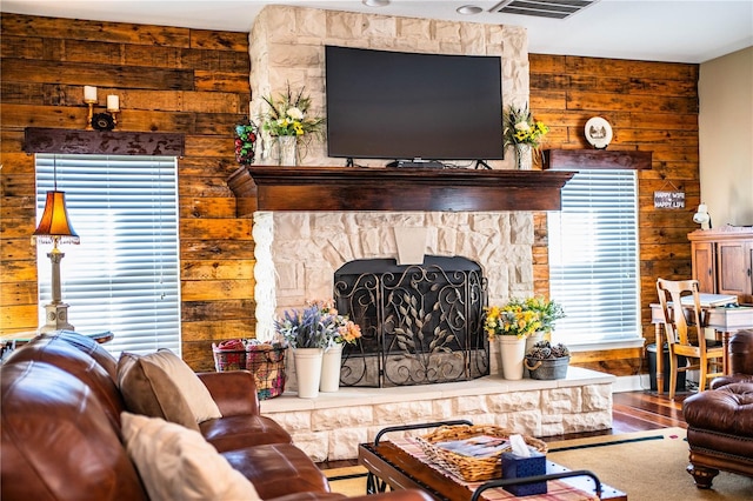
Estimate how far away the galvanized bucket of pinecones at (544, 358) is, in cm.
531.6
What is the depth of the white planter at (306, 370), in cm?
480.9
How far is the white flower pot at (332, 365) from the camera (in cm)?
496.5
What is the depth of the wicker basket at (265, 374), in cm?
475.8
